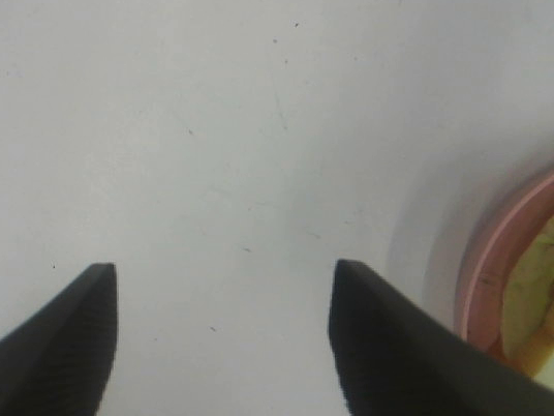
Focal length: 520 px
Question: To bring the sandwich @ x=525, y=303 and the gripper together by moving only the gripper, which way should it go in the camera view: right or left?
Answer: right

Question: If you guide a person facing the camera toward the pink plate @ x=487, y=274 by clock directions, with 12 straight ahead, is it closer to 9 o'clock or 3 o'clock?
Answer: 9 o'clock

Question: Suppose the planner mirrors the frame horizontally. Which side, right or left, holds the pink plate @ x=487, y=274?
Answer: left

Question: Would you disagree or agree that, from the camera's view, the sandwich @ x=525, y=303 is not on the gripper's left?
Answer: agree

